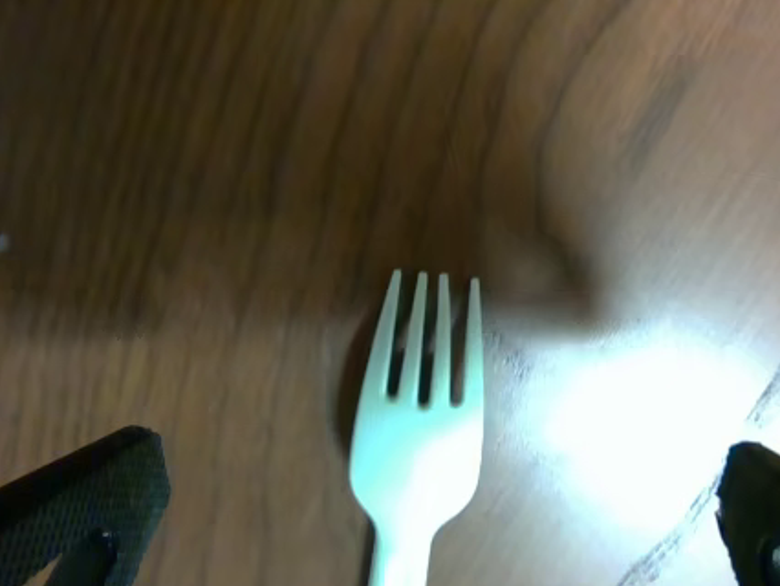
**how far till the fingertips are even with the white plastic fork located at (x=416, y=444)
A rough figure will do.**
2 cm

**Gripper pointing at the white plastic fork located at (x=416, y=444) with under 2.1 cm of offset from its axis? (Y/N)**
Y

